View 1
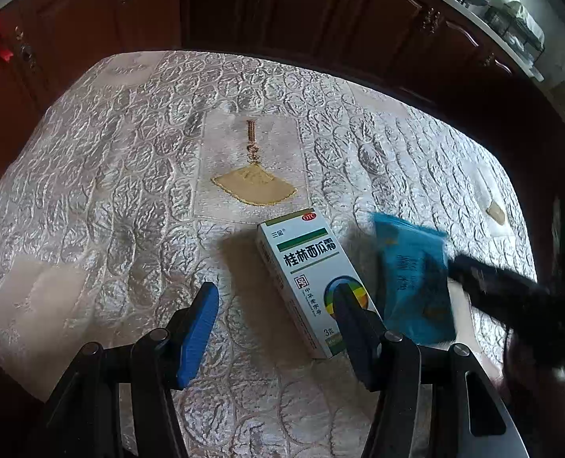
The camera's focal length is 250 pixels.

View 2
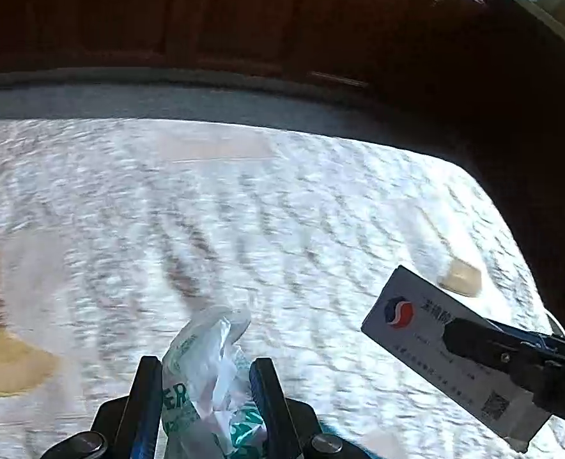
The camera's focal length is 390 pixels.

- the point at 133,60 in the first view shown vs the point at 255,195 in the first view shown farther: The point at 133,60 in the first view shown.
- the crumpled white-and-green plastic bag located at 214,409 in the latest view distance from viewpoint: 9.5 cm.
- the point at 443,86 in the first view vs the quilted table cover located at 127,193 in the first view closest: The quilted table cover located at 127,193 in the first view.
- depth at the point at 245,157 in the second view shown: 33.6 cm.
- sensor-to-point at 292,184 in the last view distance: 33.4 cm.
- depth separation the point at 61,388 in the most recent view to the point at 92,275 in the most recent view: 4.8 cm.
